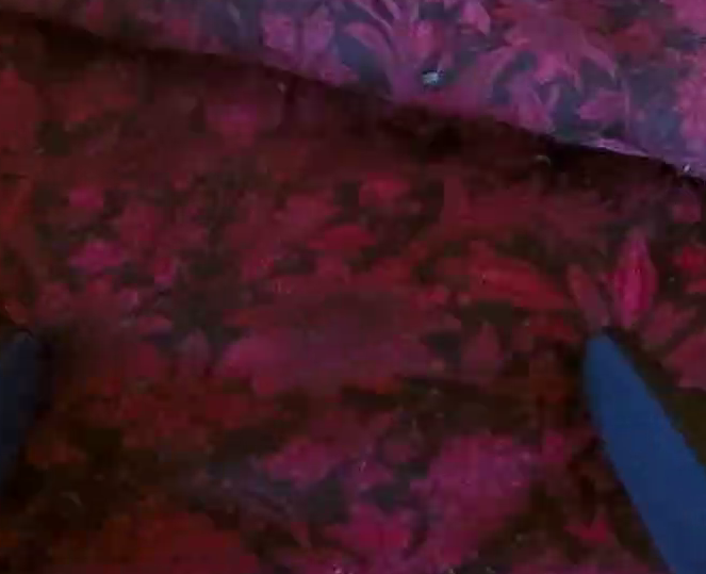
Prompt: closer to camera: point (505, 67) or point (94, 542)? Answer in a sentence.
Response: Of point (505, 67) and point (94, 542), the shallower in depth is point (94, 542).

Prompt: distance camera point (575, 305)
Answer in a sentence.
Response: Relative to the camera, point (575, 305) sits at a depth of 4.5 inches.

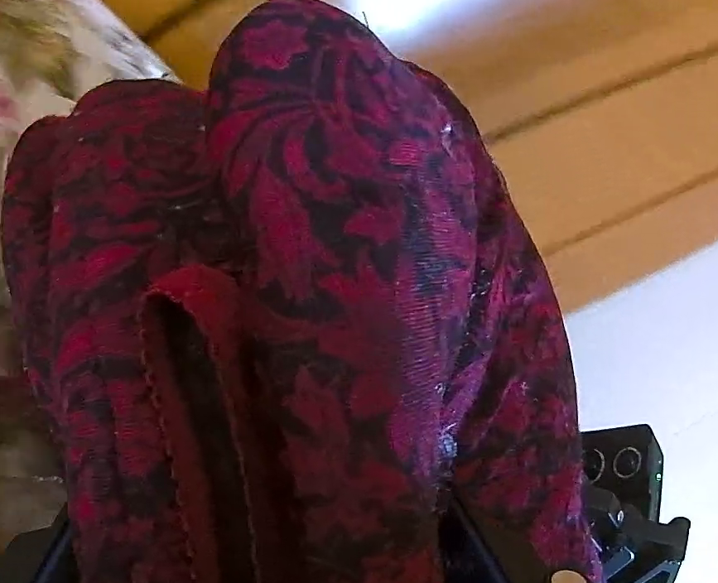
Prompt: closer to camera: point (686, 305) or point (360, 384)? Answer in a sentence.
Response: Of point (686, 305) and point (360, 384), the shallower in depth is point (360, 384).

Prompt: distance camera point (500, 432)
Answer in a sentence.
Response: Relative to the camera, point (500, 432) sits at a depth of 5.1 inches.

